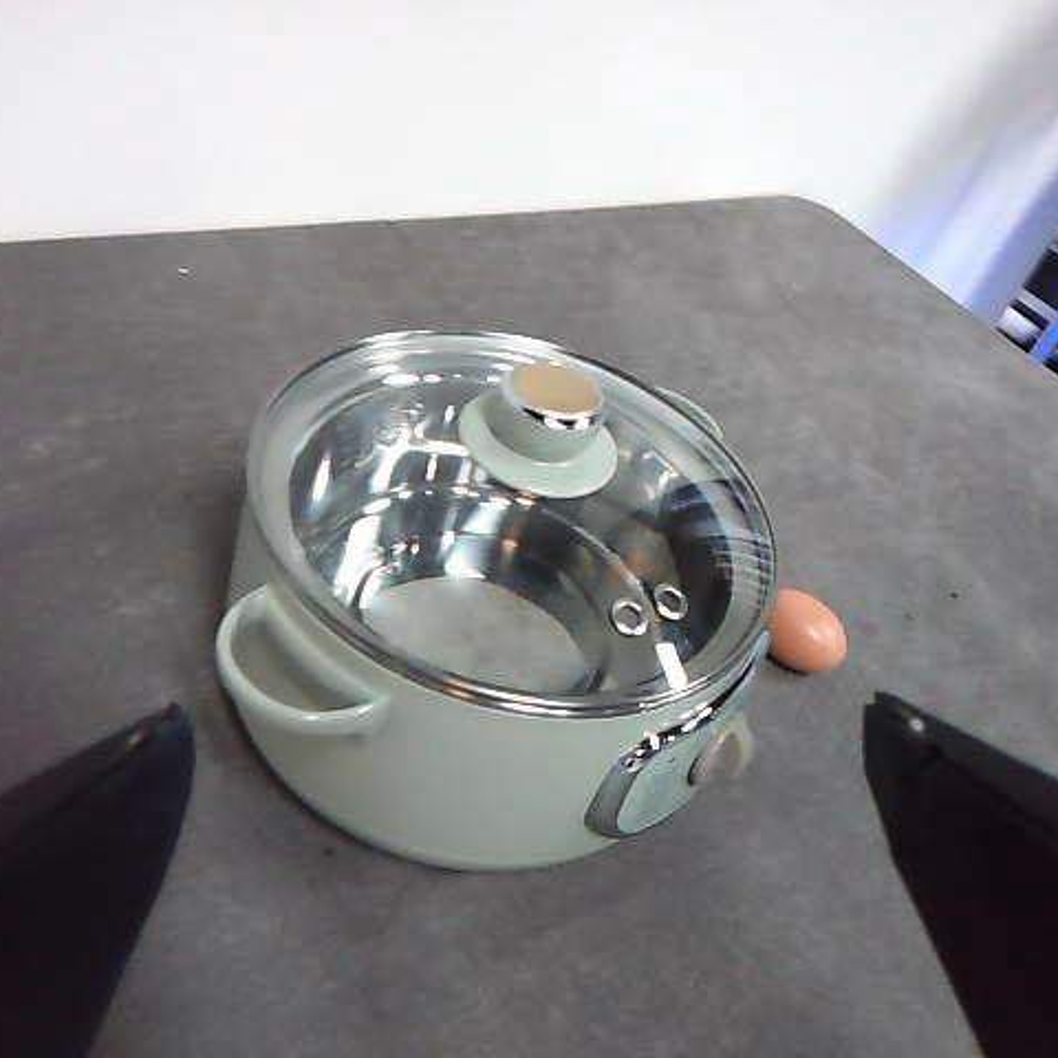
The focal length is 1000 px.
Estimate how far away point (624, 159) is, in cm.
99.4
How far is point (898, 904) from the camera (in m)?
0.50
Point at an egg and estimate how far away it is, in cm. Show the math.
Position in the image: (805, 629)
Edge pixels: (808, 596), (808, 671)
Size in the image = 671 - 596 = 75 px
Actual size: about 4.4 cm
Distance = focal length * actual size / size in the image = 1000 * 4.4 / 75 = 58.7 cm
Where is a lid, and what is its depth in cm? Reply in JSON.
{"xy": [530, 530], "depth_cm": 56.0}
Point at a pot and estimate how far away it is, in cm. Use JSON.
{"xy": [492, 640], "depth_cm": 54.1}
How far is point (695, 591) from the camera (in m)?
0.50
